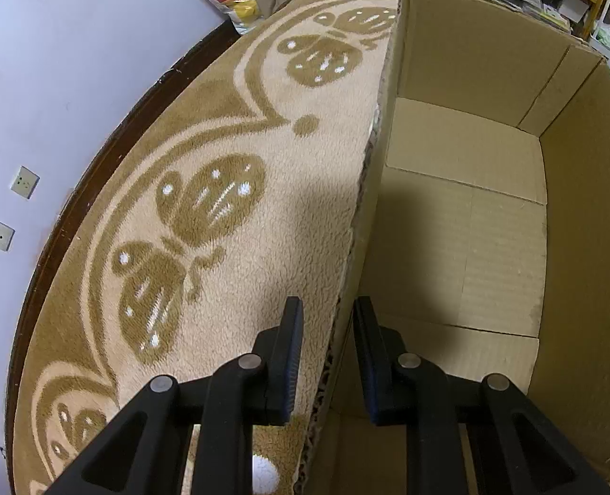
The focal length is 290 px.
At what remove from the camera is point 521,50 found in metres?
0.11

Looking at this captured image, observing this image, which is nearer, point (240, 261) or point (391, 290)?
point (391, 290)

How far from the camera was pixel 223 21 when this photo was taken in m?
0.88

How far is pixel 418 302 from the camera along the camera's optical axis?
6.66 inches

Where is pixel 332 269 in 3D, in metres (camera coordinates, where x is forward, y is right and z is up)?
(0.193, 0.018, -0.015)

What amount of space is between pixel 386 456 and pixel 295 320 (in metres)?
0.13

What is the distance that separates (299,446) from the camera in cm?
16.4

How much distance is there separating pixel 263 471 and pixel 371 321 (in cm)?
15.8

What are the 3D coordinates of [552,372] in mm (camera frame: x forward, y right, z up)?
(120, 150, -82)

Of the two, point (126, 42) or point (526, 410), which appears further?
point (126, 42)

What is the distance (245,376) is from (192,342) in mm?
144

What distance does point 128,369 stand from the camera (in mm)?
204

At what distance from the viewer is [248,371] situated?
7.8cm

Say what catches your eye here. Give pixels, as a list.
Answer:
- open brown cardboard box (598,224)

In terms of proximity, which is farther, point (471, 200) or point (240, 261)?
point (240, 261)

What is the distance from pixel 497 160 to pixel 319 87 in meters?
0.17

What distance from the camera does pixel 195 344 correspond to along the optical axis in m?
0.20

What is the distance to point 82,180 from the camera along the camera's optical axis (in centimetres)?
79.9
